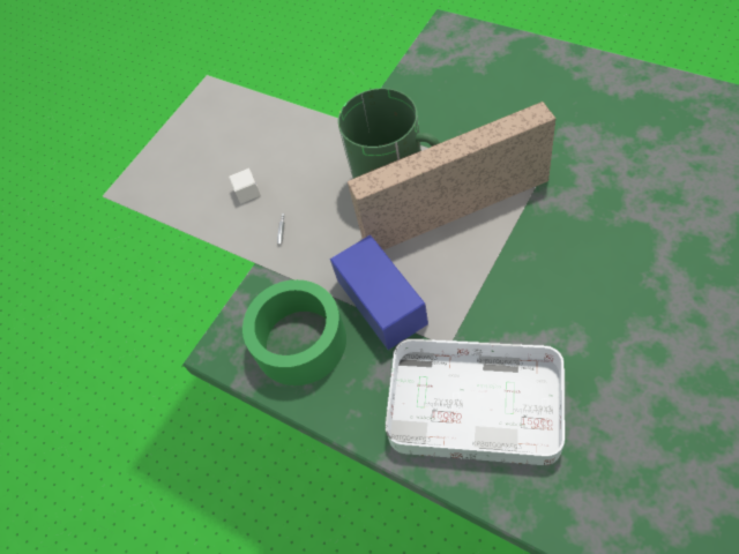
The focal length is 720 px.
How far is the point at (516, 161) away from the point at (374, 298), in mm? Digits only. 222
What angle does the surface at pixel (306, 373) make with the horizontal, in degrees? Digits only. 90
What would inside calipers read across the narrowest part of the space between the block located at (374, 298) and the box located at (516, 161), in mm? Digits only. 5
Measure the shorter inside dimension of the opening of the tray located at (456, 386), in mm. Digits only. 107
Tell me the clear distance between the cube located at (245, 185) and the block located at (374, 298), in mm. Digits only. 165
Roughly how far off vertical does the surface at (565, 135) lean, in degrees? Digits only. 90
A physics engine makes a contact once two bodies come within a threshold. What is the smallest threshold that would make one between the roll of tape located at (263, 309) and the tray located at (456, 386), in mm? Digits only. 59
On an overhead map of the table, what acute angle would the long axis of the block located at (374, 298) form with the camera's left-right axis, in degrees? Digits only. 58
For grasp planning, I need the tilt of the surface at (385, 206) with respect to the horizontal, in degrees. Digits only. 90
